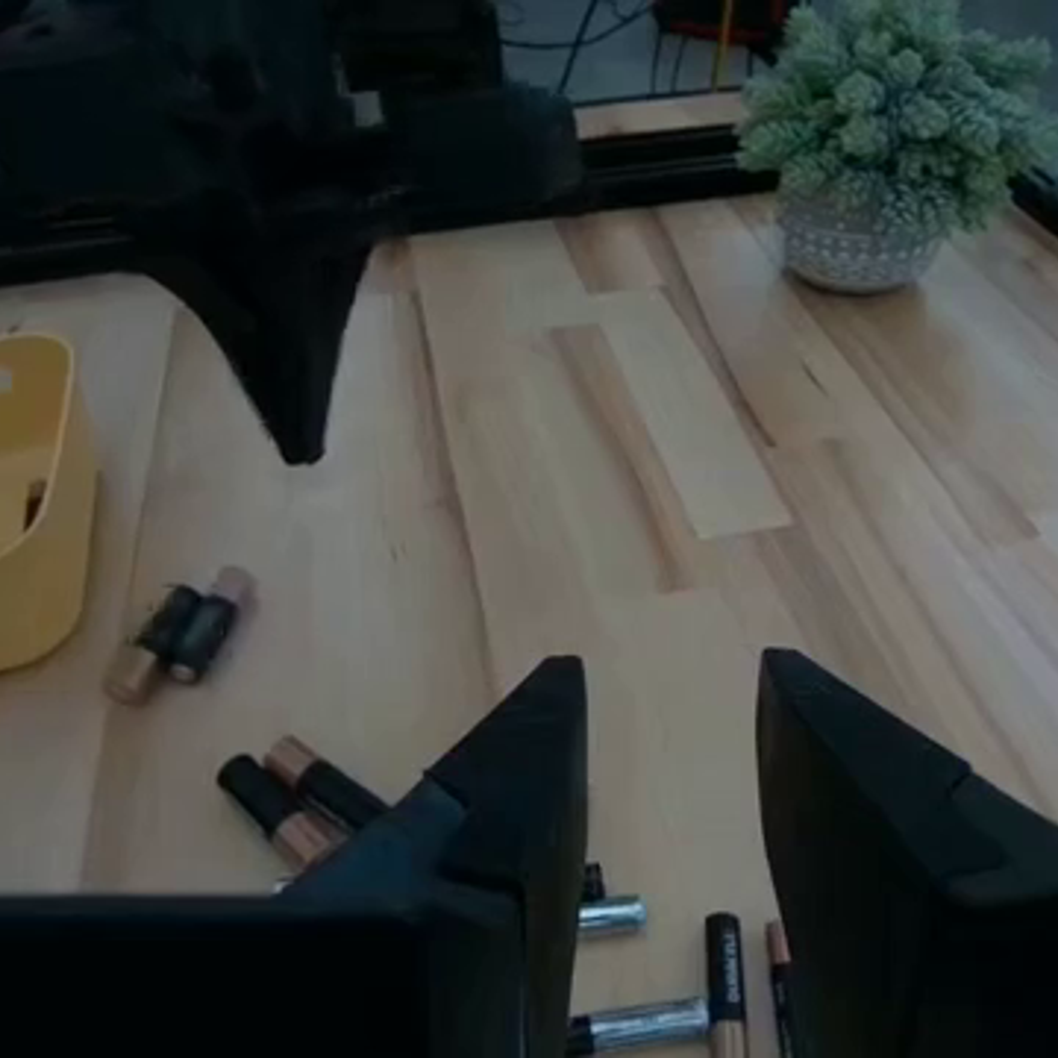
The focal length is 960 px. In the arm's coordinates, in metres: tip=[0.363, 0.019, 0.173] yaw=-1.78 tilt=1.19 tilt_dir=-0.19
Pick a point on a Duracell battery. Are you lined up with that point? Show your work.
Duracell battery: at (301, 839)
Going straight down, the gripper lands: below the image
Gap right in the image ≈ -0.099 m
Gap up in the image ≈ 0.083 m
Image right, in the arm's axes = (cos(yaw), sin(yaw)) = (cos(-1.78), sin(-1.78)) = (-0.208, -0.978)
Image up, in the arm's axes = (-sin(yaw), cos(yaw)) = (0.978, -0.208)
Move = gap right · image right + gap up · image up = -0.099 · (-0.208, -0.978) + 0.083 · (0.978, -0.208) = (0.102, 0.080) m
New position = tip + move = (0.363, 0.019) + (0.102, 0.080) = (0.465, 0.099) m
Distance to move = √(0.102² + 0.080²) = 0.130 m
Lined up (within 0.02 m)? 0.130 ≥ 0.02, so no
